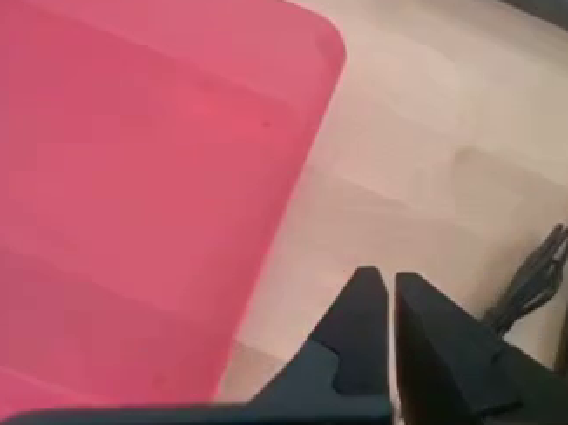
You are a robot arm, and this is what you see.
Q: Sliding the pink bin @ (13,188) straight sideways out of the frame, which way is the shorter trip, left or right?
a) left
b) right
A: a)
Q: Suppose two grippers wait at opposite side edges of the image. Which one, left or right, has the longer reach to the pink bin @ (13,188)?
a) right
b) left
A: a)
